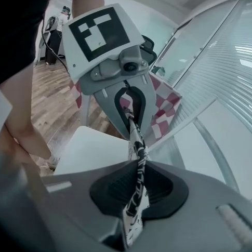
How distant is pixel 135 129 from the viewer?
118 millimetres

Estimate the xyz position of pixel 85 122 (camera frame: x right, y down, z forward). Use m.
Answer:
(-0.333, -0.028, 0.635)

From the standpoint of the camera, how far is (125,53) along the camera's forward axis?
6.6cm

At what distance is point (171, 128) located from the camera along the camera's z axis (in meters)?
0.46

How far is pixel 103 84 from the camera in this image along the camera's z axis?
0.323 feet

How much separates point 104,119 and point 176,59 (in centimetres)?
120.3

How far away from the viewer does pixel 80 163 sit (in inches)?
10.73

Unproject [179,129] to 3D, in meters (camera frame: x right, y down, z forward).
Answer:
(0.227, 0.018, 0.282)

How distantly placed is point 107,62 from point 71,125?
929 mm

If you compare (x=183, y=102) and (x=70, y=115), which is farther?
(x=70, y=115)

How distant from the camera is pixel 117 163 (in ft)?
1.07

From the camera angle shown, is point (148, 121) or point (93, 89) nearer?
point (93, 89)

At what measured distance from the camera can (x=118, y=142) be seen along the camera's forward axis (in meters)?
0.39

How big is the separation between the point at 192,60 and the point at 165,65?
2.233 ft

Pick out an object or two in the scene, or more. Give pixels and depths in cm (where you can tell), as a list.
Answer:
- cloth [141, 170]
- seat [88, 146]: 33.0 cm

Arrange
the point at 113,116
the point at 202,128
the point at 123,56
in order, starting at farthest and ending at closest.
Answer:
1. the point at 202,128
2. the point at 113,116
3. the point at 123,56

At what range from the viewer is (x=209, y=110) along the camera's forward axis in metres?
0.18

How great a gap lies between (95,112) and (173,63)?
3.904 ft
